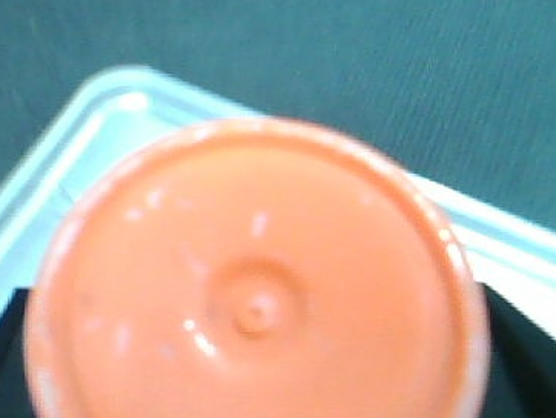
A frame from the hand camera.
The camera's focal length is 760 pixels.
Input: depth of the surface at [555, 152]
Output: 24 centimeters
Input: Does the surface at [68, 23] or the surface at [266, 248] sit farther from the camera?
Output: The surface at [68, 23]
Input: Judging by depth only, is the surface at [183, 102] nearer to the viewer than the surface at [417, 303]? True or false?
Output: False
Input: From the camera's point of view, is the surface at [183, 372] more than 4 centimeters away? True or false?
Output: True
